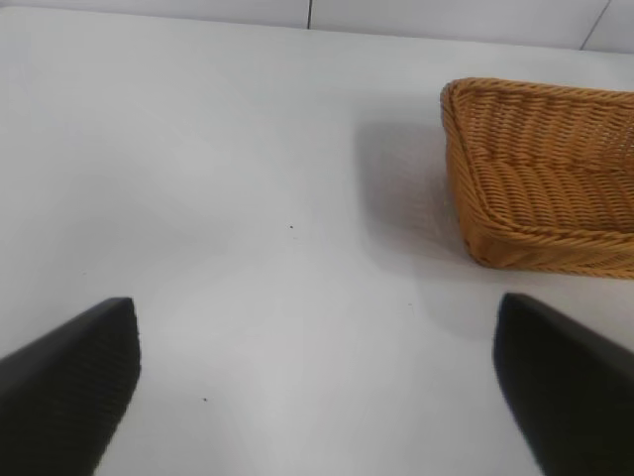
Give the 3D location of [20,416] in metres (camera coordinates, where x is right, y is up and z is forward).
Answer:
(-0.046, -0.029, 0.078)

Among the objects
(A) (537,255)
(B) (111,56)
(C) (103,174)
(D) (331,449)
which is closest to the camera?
(D) (331,449)

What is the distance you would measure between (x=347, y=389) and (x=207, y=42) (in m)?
0.460

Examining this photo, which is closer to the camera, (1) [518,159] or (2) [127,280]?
(2) [127,280]

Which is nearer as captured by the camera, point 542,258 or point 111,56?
point 542,258

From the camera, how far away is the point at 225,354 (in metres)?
0.385

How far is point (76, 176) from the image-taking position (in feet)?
1.568

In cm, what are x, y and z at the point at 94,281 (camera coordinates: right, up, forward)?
(-18.2, -4.5, 41.1)

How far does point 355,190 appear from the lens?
507 mm

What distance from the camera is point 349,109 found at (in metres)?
0.586

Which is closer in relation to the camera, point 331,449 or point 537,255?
point 331,449

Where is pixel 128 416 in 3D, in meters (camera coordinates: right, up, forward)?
(-0.132, -0.131, 0.350)

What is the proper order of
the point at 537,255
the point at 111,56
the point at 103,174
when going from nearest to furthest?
the point at 537,255 → the point at 103,174 → the point at 111,56

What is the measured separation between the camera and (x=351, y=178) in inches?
20.32

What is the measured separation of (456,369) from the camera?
15.73 inches

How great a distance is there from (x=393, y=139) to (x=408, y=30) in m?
0.221

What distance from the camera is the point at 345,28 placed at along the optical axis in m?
0.692

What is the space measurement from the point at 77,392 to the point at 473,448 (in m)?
0.333

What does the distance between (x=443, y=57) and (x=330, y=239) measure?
13.71 inches

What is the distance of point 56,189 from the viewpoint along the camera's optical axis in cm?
46.5

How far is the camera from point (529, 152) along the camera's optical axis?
1.766 feet

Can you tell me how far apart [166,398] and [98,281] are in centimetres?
11.6
